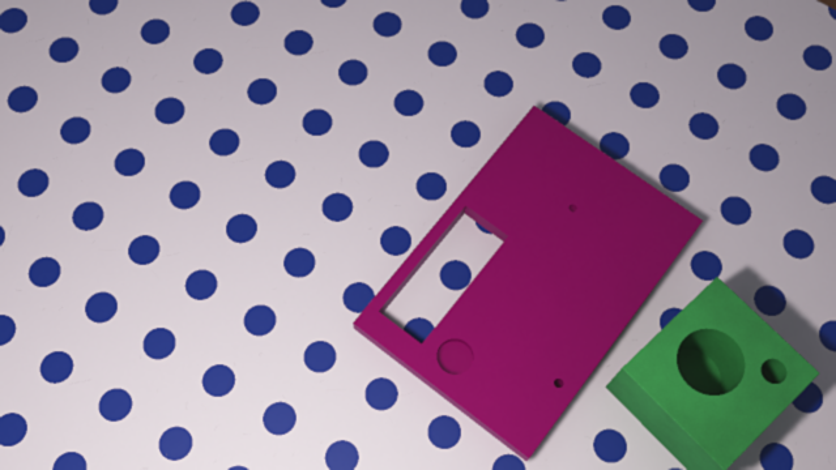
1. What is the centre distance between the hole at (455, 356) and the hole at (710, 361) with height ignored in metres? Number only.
0.161
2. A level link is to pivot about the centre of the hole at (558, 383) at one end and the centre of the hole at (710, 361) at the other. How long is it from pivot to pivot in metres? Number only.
0.091
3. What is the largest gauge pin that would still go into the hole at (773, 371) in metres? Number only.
0.017
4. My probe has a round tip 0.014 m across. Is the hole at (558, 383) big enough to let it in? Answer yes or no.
No.
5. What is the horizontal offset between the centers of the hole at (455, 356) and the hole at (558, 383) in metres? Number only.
0.072
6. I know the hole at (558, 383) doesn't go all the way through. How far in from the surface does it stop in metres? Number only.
0.010
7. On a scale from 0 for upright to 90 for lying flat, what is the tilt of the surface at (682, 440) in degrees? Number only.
0
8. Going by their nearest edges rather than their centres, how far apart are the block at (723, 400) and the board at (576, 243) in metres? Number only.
0.013
